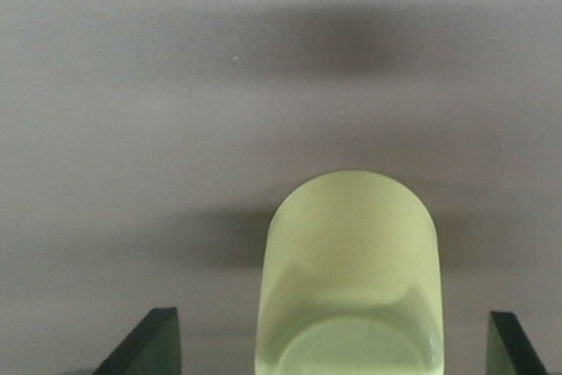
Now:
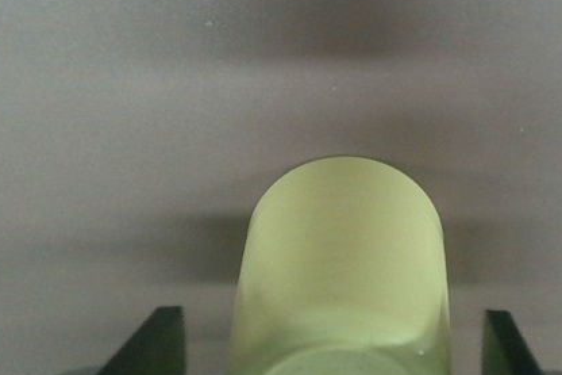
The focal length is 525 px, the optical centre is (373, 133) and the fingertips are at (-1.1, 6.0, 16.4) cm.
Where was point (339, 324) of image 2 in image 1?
[348, 305]
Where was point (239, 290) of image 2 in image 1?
[264, 280]
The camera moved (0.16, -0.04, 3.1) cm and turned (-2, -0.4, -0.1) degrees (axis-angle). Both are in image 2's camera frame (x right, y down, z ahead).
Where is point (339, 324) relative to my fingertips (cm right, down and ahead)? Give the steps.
Same point in image 1: (348, 305)
Lens distortion: small
Corrected for the turn = (348, 305) rotated by (2, 0.4, 0.1) degrees = (352, 285)
Shift in y = 285 − 324 = -39 px
Pixels from centre = 285 − 133 = 152 px
Depth = (focal length × move down − pixels from centre × move ahead) / shift = (525 × (-0.04) − 152 × 3.1) / (-39) = (-21 − 471.2) / (-39) = -492.2 / (-39) = 12.6 cm
Right of the camera = (x − centre x) × depth / focal length = (339 − 373) × 12.6 / 525 = -0.8 cm
Down from the camera = (y − centre y) × depth / focal length = (324 − 133) × 12.6 / 525 = 4.6 cm
From the fingertips = (right, down, depth) − fingertips = (-0.8, 4.6, 12.6) − (-1.1, 6.0, 16.4) = (0.3, -1.4, -3.8) cm
Between the fingers? maybe
